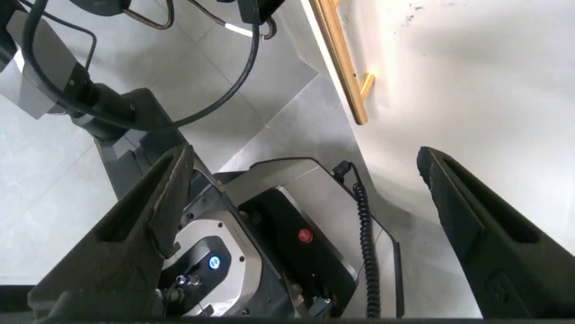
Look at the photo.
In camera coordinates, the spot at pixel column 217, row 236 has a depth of 41.9 cm.
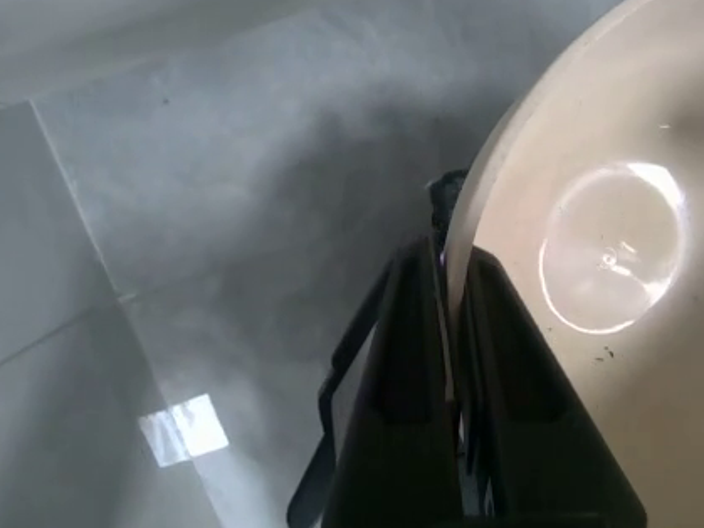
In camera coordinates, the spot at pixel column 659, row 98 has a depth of 12.9 cm.
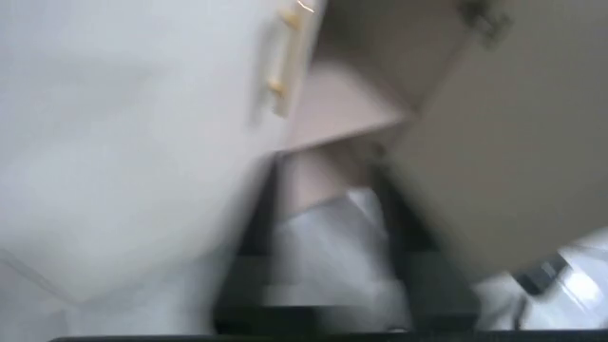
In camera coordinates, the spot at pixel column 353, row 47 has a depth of 75.0 cm.
